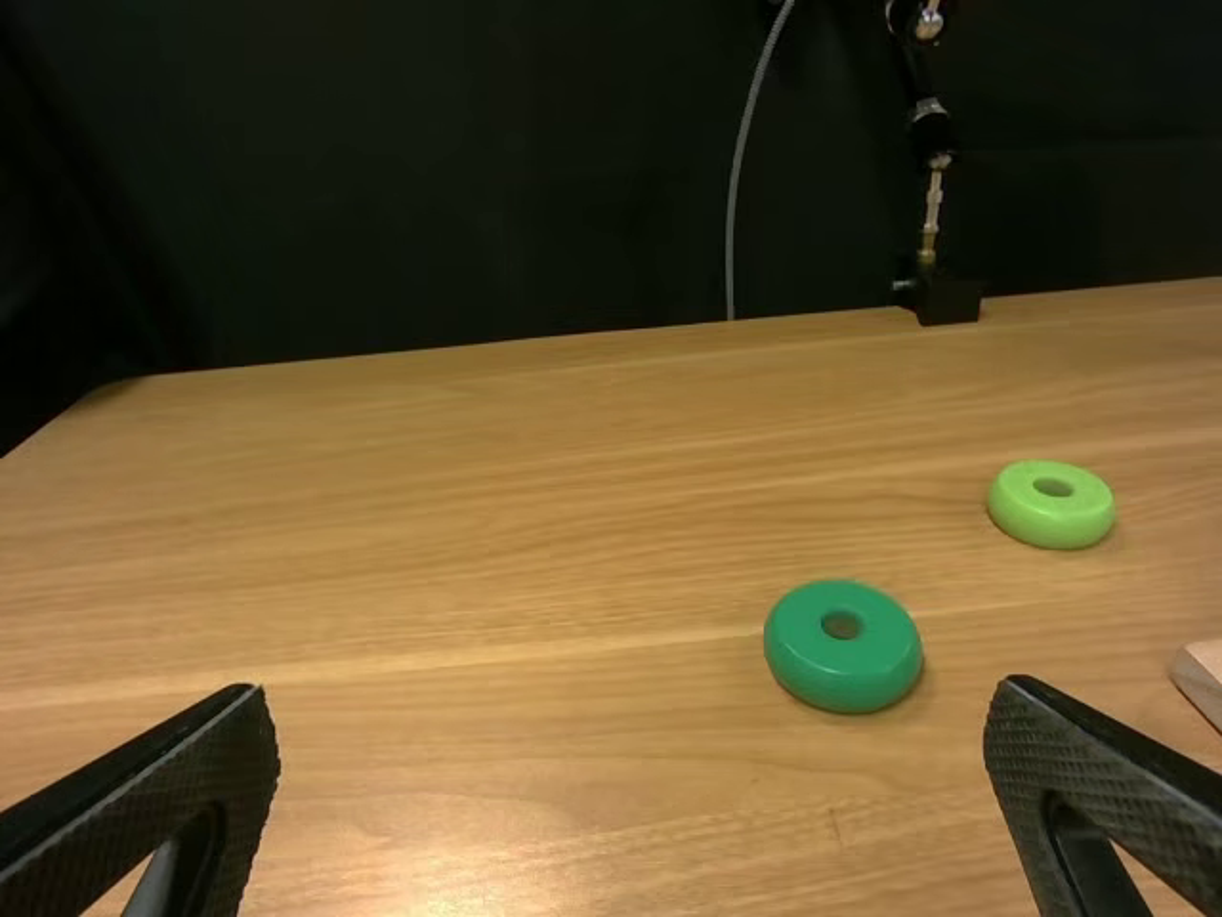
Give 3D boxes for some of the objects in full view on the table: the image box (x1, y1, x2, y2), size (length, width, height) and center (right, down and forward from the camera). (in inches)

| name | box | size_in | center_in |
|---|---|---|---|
| dark green ring | [764, 581, 922, 713] | [2.1, 2.0, 0.8] | [3.4, 2.9, 11.1] |

